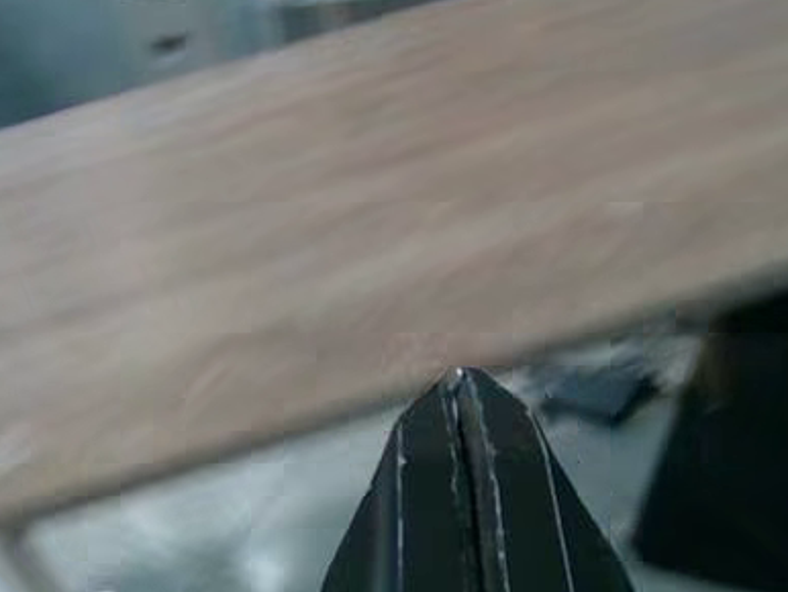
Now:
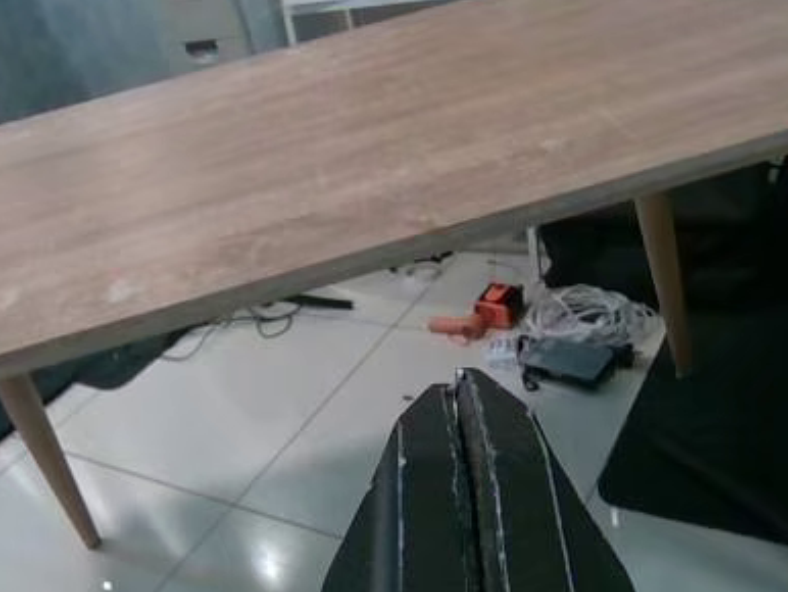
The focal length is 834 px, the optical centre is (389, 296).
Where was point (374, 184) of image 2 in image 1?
[370, 270]
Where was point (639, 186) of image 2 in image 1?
[758, 289]
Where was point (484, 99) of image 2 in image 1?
[510, 134]
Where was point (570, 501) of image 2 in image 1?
on the gripper
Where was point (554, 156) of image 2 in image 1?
[622, 233]
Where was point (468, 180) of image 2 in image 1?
[503, 272]
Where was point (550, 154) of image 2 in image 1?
[616, 229]
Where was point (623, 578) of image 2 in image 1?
on the gripper
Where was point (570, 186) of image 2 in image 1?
[658, 292]
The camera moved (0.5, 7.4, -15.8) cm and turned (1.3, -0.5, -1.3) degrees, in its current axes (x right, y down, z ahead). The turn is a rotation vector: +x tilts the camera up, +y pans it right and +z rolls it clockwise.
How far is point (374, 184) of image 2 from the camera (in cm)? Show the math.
Same point in image 1: (370, 270)
Lens distortion: small
With the camera's turn undone = (370, 270) rotated by (-1.3, 0.5, 1.3) degrees = (378, 289)
Parallax in y = 289 − 184 = 105 px
Pixels from centre = 289 − 296 = -7 px
Depth = (focal length × move down − pixels from centre × move ahead) ÷ parallax = (834 × 7.4 − (-7) × (-15.8)) ÷ 105 = (6171.6 − 110.6) ÷ 105 = 6061 ÷ 105 = 57.7 cm
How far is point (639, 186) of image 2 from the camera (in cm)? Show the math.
Same point in image 1: (758, 289)
Lens distortion: small
With the camera's turn undone = (758, 289) rotated by (-1.3, 0.5, 1.3) degrees = (767, 316)
Parallax in y = 316 − 186 = 130 px
Pixels from centre = 316 − 296 = 20 px
Depth = (focal length × move down − pixels from centre × move ahead) ÷ parallax = (834 × 7.4 − 20 × (-15.8)) ÷ 130 = (6171.6 − (-316)) ÷ 130 = 6487.6 ÷ 130 = 49.9 cm
